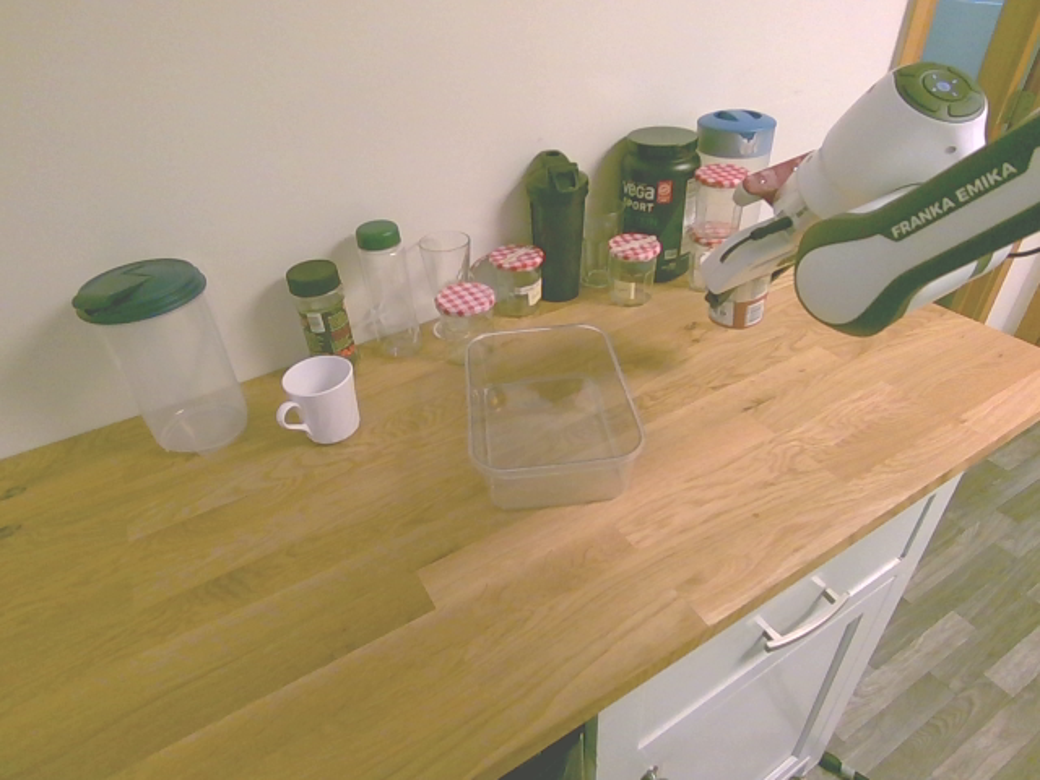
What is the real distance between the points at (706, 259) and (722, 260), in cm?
3.1
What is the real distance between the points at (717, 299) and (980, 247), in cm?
36.7
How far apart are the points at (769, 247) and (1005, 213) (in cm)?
24.8
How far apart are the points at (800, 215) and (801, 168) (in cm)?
4.2
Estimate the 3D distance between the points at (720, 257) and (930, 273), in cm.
22.1
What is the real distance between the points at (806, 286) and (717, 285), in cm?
15.3
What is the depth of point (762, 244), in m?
0.62
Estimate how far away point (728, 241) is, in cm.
62.7
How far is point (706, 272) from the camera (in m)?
0.66
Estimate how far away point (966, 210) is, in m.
0.40
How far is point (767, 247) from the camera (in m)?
0.62
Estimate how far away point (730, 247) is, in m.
0.61
